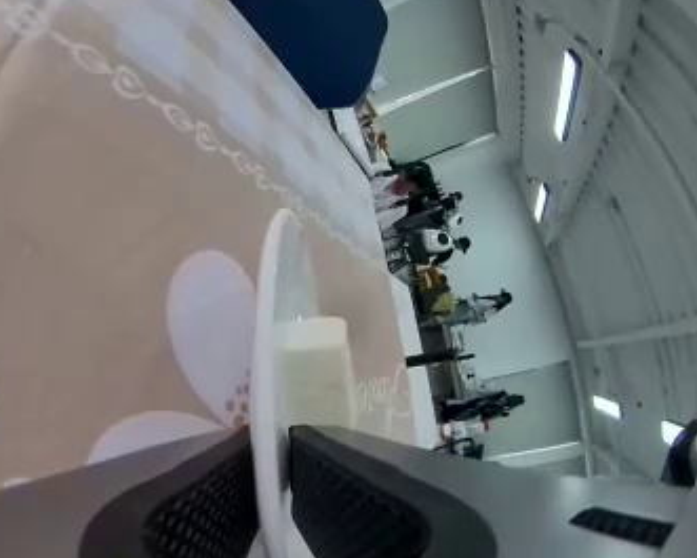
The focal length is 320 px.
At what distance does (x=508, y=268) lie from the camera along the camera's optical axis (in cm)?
509.4

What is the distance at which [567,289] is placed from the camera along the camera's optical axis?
4.729 m

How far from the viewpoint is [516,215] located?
510.9cm

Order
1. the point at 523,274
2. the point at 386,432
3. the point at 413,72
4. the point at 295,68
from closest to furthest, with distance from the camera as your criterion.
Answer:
the point at 386,432 < the point at 295,68 < the point at 413,72 < the point at 523,274

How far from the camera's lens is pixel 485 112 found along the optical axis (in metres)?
4.731

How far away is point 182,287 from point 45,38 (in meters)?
0.113

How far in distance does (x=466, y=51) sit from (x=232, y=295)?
15.944ft

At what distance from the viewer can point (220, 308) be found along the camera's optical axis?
12.6 cm

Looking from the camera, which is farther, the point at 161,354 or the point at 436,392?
the point at 436,392

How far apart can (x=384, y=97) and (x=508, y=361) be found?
442.9 centimetres

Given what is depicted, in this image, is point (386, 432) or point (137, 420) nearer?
point (137, 420)

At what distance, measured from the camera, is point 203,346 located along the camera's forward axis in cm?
11.1

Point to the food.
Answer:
[316,367]

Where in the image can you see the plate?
(274,327)

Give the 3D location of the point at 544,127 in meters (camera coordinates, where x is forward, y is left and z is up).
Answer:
(3.987, -2.790, 2.038)

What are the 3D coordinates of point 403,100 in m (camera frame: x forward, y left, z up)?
(4.277, -0.867, 2.554)

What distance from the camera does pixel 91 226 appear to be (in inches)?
3.07

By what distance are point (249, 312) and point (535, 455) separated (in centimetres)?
633.4

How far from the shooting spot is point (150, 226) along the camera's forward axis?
0.102 metres
